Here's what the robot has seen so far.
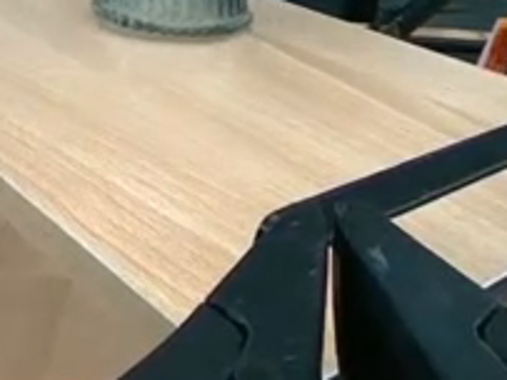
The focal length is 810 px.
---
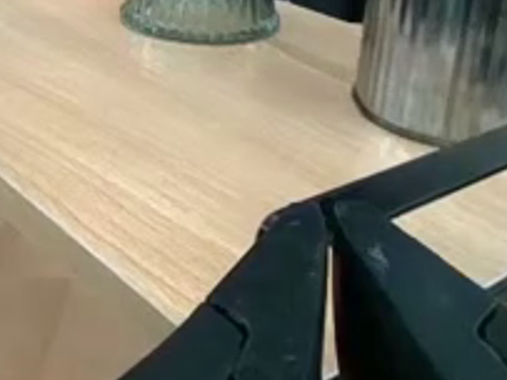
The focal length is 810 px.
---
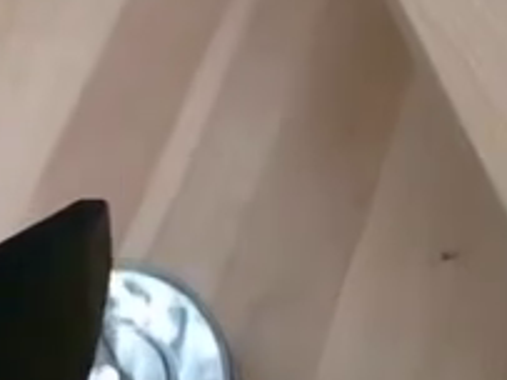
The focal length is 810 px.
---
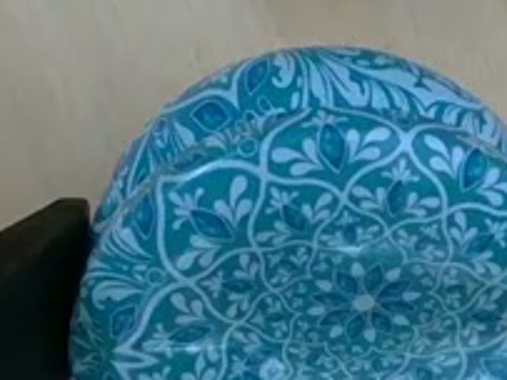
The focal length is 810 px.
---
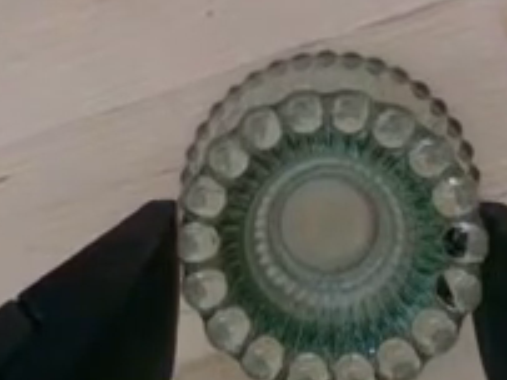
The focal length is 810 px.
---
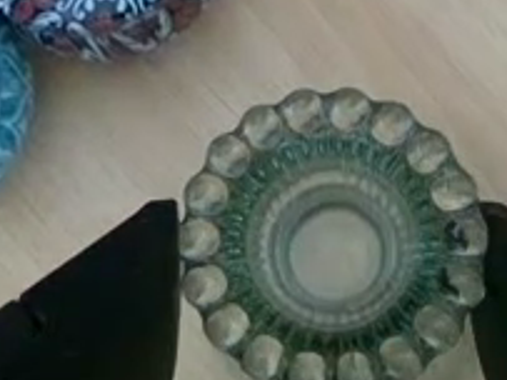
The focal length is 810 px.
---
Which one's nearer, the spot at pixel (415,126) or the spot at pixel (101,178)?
Should be the spot at pixel (415,126).
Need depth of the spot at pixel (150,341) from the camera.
Looks like 8.5 cm.
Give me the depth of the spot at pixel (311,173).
It's about 10.4 cm away.
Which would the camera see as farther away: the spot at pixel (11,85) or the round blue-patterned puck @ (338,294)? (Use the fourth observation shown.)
That would be the spot at pixel (11,85).
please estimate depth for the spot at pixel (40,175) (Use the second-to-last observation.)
Roughly 19.8 cm.
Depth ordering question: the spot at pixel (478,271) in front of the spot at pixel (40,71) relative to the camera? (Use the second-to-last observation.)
Yes
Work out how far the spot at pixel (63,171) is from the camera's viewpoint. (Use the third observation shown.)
Approximately 36.3 cm.
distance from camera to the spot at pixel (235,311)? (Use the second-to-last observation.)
It's 10.3 cm away.
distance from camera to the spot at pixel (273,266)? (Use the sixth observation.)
10.4 cm, roughly.
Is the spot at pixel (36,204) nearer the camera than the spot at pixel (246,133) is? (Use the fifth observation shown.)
No
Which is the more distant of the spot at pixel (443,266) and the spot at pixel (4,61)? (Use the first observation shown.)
It would be the spot at pixel (4,61).
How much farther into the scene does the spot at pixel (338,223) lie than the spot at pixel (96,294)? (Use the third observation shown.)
The spot at pixel (338,223) is farther by 25.3 cm.
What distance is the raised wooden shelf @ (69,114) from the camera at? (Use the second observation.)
About 24.2 cm.
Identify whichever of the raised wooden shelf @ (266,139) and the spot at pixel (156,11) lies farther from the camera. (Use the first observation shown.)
The spot at pixel (156,11) is the more distant one.
